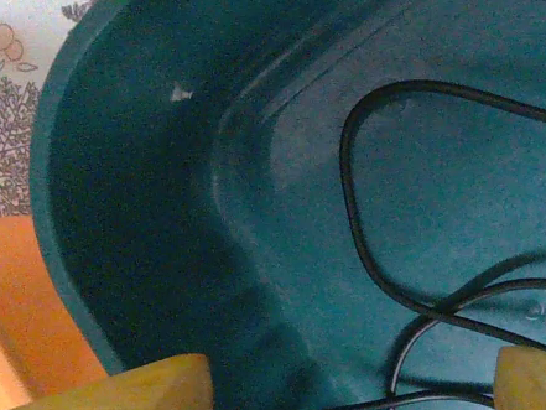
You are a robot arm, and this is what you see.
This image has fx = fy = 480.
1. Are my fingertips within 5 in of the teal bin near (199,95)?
Yes.
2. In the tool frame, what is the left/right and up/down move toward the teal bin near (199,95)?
Left 1.8 in / up 1.4 in.
